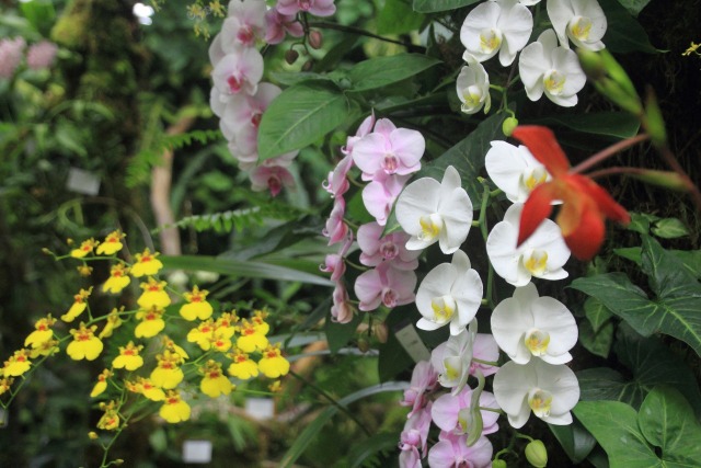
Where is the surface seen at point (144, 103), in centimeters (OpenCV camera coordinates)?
(-93, -59, 348)

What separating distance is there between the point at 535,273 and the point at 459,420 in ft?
0.67

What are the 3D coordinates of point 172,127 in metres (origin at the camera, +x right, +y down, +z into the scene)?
(-0.86, -0.51, 3.73)

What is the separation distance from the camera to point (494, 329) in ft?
2.64

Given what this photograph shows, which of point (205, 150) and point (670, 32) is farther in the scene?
point (205, 150)

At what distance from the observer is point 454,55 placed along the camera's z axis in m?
1.16

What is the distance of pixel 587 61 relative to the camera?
428 millimetres

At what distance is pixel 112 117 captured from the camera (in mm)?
2562

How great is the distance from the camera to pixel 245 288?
402cm

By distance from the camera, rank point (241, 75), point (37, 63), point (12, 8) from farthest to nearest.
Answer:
point (12, 8) → point (37, 63) → point (241, 75)

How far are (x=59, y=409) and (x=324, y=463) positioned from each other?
108cm

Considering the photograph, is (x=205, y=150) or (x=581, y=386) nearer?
(x=581, y=386)

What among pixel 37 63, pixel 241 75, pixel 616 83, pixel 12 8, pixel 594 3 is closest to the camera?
pixel 616 83

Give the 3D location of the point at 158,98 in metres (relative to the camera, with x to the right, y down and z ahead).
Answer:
(-0.94, -0.66, 3.79)

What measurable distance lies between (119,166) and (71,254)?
1511mm

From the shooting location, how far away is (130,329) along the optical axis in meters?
1.32

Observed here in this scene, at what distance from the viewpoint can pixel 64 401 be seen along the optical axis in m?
2.69

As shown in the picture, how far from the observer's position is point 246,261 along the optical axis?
1.31 m

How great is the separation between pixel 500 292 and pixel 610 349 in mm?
178

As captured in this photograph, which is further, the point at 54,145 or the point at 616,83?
the point at 54,145

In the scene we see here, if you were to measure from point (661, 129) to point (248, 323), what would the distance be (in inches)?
27.3

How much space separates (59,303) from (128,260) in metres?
0.89

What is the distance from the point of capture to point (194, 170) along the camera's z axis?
378cm
